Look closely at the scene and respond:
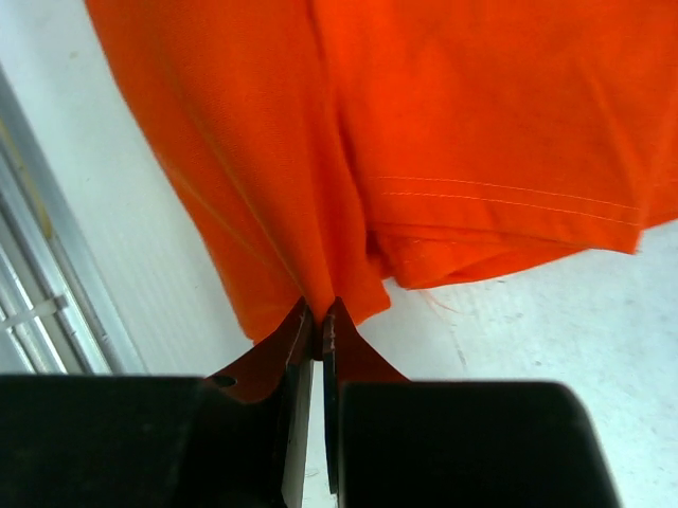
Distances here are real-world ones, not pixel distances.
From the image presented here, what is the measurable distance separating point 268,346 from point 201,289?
12.3cm

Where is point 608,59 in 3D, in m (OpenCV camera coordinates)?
(0.103, -0.077, 0.158)

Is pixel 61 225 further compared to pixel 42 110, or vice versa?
pixel 61 225

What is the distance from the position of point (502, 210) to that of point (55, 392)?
178mm

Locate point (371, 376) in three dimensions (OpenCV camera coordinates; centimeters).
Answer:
(0.6, 2.2, 7.9)

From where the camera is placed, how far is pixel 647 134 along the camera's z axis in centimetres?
16.0

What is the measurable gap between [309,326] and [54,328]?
18.8cm

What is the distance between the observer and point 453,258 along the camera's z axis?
0.186 m

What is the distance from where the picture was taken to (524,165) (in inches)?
6.91

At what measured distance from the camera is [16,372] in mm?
227

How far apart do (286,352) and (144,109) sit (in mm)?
140

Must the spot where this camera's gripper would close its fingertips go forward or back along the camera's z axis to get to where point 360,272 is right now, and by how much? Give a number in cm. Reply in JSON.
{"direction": "forward", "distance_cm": 3.9}

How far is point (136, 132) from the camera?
19.6 cm

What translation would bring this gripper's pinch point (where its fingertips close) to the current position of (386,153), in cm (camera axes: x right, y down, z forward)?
(2.7, -6.4, 3.4)

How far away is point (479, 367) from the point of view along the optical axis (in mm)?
203

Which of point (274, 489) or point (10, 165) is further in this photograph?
point (10, 165)

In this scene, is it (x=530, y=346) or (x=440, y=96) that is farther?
(x=530, y=346)

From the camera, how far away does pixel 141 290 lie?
8.29 inches

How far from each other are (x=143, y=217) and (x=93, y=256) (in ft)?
0.114

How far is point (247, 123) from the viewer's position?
0.473ft

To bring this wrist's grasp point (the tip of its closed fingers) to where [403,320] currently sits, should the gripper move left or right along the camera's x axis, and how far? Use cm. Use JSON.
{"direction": "right", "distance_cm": 3.7}

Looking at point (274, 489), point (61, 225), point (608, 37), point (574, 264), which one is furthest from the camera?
point (61, 225)

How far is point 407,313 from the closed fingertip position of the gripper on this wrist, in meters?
0.066

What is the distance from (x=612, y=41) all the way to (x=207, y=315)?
212 millimetres

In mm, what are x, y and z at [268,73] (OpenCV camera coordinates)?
(-25, -67, 148)

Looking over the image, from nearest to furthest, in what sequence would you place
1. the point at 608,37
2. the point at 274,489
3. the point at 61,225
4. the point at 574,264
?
the point at 274,489 → the point at 608,37 → the point at 574,264 → the point at 61,225

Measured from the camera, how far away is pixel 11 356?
226mm
